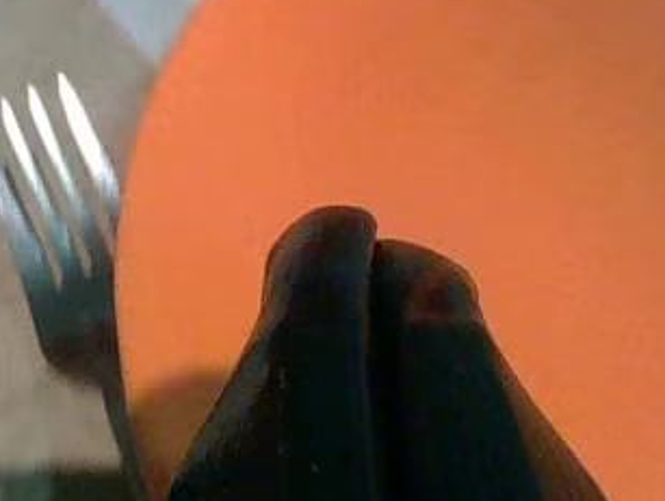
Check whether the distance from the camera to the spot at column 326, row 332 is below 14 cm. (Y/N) Y
